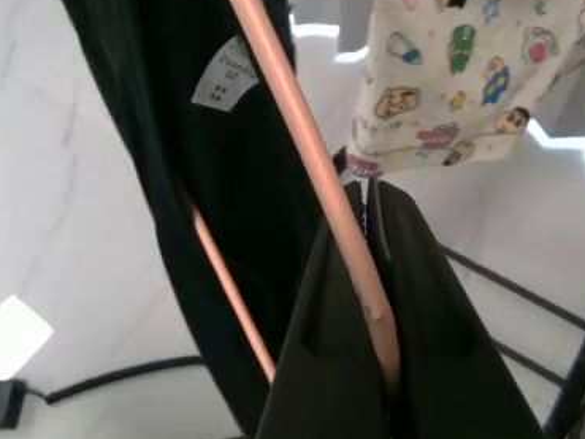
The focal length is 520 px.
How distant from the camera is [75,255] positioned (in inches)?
48.44

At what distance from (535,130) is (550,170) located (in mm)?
125

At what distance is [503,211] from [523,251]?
0.11 metres

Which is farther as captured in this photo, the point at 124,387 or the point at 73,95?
the point at 73,95

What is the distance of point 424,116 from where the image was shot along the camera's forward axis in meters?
0.57

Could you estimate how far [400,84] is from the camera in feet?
1.74

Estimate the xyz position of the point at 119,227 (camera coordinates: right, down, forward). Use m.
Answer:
(-0.419, 0.018, 1.266)

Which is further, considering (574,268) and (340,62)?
(340,62)

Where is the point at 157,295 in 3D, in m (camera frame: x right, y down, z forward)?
(-0.303, 0.171, 1.175)

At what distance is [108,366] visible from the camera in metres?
1.10

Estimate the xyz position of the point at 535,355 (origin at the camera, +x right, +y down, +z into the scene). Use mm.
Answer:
(503, 283, 1027)

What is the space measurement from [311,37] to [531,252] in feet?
2.88

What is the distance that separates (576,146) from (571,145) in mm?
12

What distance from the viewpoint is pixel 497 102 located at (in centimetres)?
57.8

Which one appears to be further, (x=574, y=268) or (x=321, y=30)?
(x=321, y=30)

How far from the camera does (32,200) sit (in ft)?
4.29

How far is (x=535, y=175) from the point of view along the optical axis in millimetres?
1223

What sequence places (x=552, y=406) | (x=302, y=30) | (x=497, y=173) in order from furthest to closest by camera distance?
(x=302, y=30) → (x=497, y=173) → (x=552, y=406)

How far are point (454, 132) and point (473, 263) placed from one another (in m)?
0.61

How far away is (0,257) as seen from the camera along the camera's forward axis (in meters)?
1.23

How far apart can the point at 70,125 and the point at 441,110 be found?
1.16 m

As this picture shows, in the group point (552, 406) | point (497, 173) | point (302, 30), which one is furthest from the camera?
point (302, 30)

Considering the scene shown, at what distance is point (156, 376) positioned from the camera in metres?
1.08
